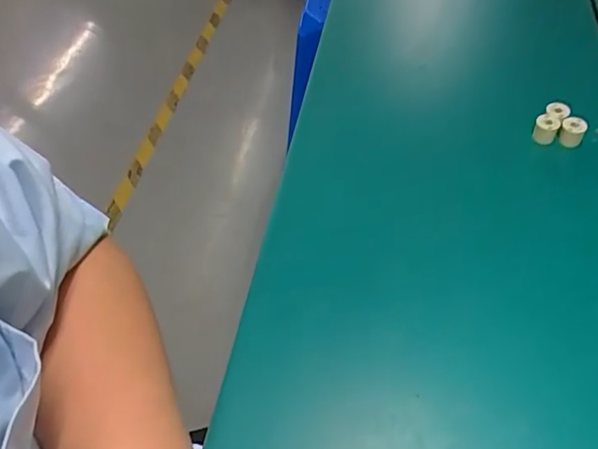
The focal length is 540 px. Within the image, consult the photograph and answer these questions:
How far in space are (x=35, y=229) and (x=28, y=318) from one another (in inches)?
1.64

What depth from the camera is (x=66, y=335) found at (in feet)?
0.897

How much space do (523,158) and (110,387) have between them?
40.3 cm

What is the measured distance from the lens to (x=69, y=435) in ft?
0.781

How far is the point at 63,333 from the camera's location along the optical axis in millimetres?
275

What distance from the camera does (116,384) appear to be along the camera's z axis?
0.262m

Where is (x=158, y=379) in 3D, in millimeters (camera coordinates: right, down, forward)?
(-73, 81, 285)

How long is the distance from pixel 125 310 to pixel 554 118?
0.387m

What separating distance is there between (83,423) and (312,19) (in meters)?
1.040

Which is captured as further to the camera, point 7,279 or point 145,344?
point 145,344

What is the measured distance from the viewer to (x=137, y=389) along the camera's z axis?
26.6 cm

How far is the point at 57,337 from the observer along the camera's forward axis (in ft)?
0.895

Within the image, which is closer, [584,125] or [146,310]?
[146,310]

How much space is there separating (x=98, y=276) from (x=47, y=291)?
0.064 meters

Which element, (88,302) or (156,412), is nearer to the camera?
(156,412)

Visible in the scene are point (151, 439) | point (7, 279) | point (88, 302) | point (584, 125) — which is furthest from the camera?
point (584, 125)

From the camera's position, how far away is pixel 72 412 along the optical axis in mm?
242

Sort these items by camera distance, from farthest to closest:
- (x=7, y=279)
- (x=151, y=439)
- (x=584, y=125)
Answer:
(x=584, y=125)
(x=151, y=439)
(x=7, y=279)

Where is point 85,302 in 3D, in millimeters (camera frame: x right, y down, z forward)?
(-114, 42, 294)

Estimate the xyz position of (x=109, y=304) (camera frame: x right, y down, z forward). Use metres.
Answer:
(-0.104, 0.044, 0.300)

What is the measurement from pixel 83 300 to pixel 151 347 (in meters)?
0.044

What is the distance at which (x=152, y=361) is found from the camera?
0.293 m

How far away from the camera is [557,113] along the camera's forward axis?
47.1cm
